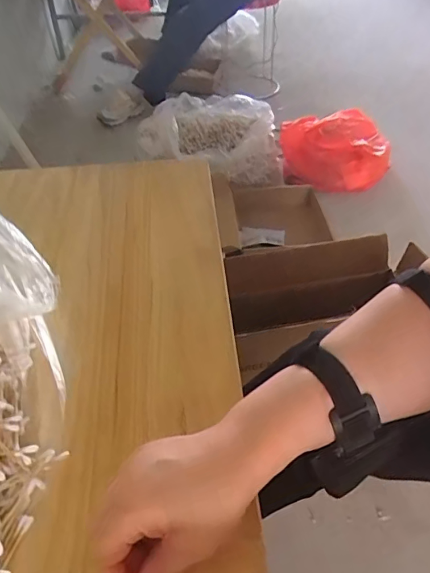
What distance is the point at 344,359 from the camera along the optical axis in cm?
33.7

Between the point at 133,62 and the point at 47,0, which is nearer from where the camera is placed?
the point at 47,0

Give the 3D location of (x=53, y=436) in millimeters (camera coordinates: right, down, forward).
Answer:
(-138, 128, 391)

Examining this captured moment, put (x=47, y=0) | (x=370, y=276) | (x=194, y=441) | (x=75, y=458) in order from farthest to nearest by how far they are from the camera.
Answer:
(x=47, y=0) → (x=370, y=276) → (x=75, y=458) → (x=194, y=441)

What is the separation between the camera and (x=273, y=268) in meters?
0.779

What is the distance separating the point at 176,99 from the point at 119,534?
5.063 ft

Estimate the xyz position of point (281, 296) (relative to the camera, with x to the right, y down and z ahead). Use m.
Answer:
(0.116, 0.017, 0.792)

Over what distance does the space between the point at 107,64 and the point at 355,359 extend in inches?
89.34

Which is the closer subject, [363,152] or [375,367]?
[375,367]

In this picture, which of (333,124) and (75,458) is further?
(333,124)

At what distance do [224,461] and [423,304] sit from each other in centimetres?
18.7

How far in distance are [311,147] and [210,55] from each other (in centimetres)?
122.0

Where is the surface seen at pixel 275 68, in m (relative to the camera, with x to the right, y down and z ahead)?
(0.291, -1.046, 2.177)

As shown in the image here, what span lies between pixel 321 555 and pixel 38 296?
632mm

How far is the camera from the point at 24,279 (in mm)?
466

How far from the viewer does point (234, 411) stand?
330mm

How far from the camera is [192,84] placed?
6.356 feet

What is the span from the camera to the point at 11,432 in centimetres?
38.4

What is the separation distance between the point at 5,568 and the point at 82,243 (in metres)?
0.396

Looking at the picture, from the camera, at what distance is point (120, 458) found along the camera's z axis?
38.8 cm

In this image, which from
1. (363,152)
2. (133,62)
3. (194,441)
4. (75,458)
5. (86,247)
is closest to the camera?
(194,441)

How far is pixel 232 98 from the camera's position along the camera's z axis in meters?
1.686

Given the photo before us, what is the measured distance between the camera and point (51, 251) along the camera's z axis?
597mm
